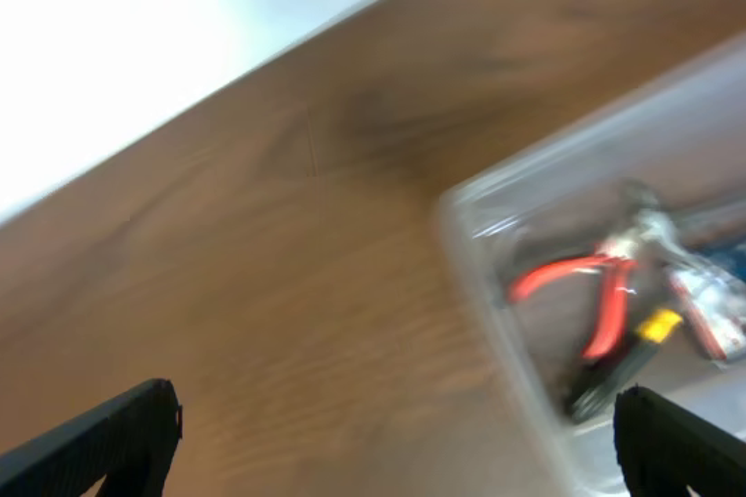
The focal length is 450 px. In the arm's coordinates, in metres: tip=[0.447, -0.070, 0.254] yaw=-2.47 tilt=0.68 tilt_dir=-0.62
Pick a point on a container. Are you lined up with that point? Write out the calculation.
Container: pixel (728, 126)
Going straight down, the gripper lands at: (471, 358)
Gap right in the image ≈ 0.197 m
Gap up in the image ≈ 0.173 m
Image right, in the arm's axes = (cos(yaw), sin(yaw)) = (cos(-2.47), sin(-2.47)) = (-0.783, -0.622)
Image up, in the arm's axes = (-sin(yaw), cos(yaw)) = (0.622, -0.783)
Move = gap right × image right + gap up × image up = 0.197 × (-0.783, -0.622) + 0.173 × (0.622, -0.783) = (-0.047, -0.258) m
New position = tip + move = (0.447, -0.070) + (-0.047, -0.258) = (0.400, -0.328) m
Distance to move = √((-0.047)² + (-0.258)²) = 0.262 m
Lined up (within 0.02 m)? 0.262 ≥ 0.02, so no
